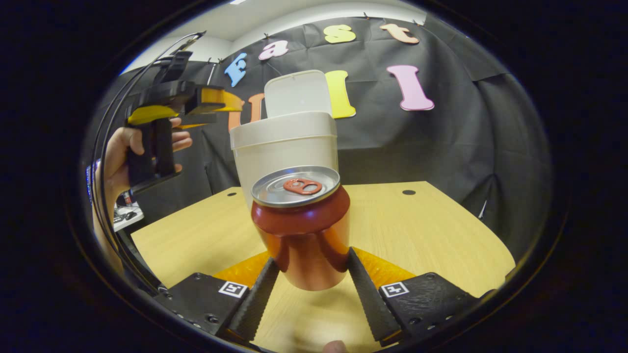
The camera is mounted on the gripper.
<question>Find out if the red metal pop can at (302, 228) is farther than 5cm from the camera</question>
<answer>yes</answer>
<question>Which is nearest the camera out of pixel (202, 162) and pixel (314, 193)?</question>
<answer>pixel (314, 193)</answer>
<question>How far away does pixel (302, 170) sit from the point where this was shot (cm)? Digits only.</question>
<answer>11.5</answer>
